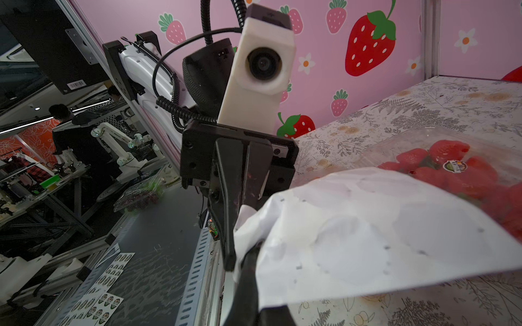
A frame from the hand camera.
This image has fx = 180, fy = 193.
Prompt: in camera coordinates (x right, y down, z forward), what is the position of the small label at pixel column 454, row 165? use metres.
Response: (0.253, 0.008, 0.235)

